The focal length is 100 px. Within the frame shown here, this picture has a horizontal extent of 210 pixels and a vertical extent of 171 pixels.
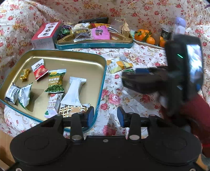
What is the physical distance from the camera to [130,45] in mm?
345

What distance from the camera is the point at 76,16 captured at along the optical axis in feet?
1.260

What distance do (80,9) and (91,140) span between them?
50.3 centimetres

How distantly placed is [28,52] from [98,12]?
35.2 centimetres

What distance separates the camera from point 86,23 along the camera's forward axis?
0.378m

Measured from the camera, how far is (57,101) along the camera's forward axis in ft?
0.620

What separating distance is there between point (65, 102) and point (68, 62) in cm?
14.8

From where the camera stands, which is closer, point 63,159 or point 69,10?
point 63,159

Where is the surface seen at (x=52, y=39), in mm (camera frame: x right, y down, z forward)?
(-194, -168, 288)

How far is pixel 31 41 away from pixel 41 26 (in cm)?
11.7

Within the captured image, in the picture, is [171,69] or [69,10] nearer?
[171,69]

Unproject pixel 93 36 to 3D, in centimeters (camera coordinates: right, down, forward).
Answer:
(-4.4, -17.8, 32.1)

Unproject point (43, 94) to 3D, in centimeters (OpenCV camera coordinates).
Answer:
(-16.1, 2.1, 21.4)

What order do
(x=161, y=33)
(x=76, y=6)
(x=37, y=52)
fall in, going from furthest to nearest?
(x=161, y=33) > (x=76, y=6) > (x=37, y=52)

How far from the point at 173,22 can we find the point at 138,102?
0.476m

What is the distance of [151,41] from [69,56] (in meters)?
0.340

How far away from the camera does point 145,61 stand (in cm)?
32.3

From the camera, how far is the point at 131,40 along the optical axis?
34.4 cm

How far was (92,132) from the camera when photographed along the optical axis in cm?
17.7

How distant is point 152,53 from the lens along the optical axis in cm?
34.9

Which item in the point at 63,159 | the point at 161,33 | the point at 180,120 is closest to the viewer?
the point at 63,159

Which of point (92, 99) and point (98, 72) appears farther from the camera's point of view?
point (98, 72)

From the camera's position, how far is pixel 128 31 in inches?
13.20
